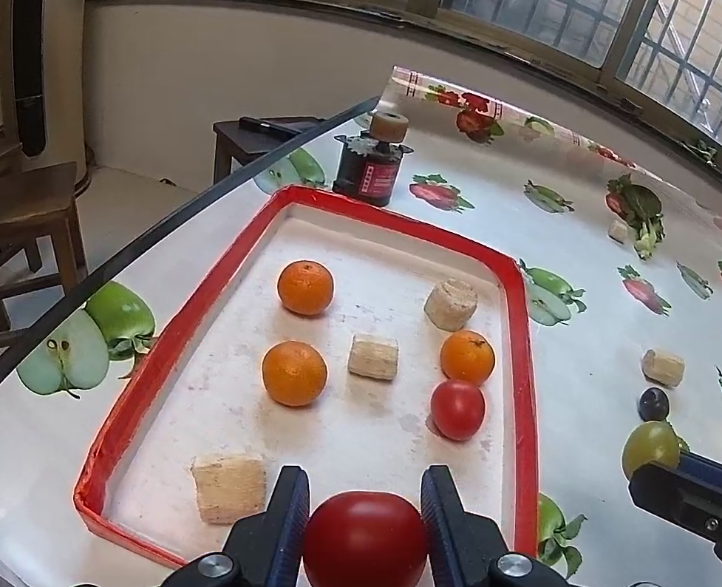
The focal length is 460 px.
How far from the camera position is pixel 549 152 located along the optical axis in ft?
2.14

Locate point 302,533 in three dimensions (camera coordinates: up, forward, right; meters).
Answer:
(-0.059, 0.102, -0.015)

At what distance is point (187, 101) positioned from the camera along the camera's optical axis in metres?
1.60

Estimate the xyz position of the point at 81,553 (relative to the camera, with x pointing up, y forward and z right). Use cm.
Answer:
(-10.9, 14.9, -12.5)

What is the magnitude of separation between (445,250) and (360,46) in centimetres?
123.0

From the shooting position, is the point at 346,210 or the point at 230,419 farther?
the point at 346,210

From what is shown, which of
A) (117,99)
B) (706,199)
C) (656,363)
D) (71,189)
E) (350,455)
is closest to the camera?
(350,455)

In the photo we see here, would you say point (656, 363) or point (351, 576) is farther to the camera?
point (656, 363)

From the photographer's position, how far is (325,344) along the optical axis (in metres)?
0.28

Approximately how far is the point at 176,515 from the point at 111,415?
5.5 cm

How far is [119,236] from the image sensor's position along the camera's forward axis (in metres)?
1.53

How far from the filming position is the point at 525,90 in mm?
1254

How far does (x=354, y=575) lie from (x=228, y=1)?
1.74 metres

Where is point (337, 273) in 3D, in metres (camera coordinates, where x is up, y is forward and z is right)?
(0.015, 0.339, -0.018)

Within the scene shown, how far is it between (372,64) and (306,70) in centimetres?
23.0

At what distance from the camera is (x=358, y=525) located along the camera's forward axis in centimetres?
9.7

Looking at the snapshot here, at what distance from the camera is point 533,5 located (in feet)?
4.13

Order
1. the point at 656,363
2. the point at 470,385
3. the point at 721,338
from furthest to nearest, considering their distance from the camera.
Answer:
the point at 721,338 > the point at 656,363 > the point at 470,385

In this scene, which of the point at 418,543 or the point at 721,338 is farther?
the point at 721,338

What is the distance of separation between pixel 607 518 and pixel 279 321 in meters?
0.24

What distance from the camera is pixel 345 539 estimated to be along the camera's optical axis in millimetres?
95

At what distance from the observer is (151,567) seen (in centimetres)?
15.6

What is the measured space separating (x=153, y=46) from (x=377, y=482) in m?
1.87
